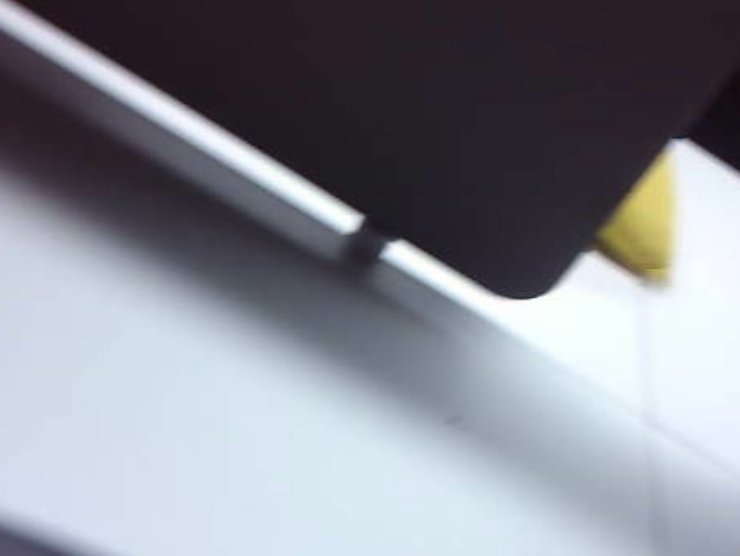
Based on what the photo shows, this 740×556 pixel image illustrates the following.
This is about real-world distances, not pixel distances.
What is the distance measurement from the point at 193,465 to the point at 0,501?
0.064 meters

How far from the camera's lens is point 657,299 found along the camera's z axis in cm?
60.2

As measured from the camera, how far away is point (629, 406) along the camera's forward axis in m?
0.453

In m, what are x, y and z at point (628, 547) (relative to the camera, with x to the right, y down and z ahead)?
(0.127, 0.133, 0.352)

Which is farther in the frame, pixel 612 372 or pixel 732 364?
pixel 732 364

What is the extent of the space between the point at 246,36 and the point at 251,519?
0.792 feet

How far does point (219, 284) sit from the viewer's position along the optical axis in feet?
1.203

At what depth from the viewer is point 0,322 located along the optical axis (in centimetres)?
29.4

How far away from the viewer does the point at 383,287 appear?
43.0cm

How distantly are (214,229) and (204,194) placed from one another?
30 mm

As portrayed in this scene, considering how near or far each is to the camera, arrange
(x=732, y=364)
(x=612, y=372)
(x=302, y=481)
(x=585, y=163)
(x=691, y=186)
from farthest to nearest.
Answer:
1. (x=691, y=186)
2. (x=732, y=364)
3. (x=612, y=372)
4. (x=585, y=163)
5. (x=302, y=481)

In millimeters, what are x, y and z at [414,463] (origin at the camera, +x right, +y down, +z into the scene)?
(20, 84, 331)

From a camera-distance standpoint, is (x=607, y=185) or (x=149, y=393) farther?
(x=607, y=185)

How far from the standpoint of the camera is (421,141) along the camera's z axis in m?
0.390

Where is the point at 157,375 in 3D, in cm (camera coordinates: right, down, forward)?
(-8.5, 4.0, 30.6)

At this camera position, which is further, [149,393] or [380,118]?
[380,118]

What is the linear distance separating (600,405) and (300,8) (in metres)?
0.279

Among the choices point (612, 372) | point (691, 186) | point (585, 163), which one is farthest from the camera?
point (691, 186)

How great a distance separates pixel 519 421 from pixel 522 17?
20.2cm

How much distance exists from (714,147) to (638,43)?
2.763 meters

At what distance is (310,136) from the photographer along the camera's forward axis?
41.0cm

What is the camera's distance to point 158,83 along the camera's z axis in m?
0.424

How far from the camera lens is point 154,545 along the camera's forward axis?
251 mm
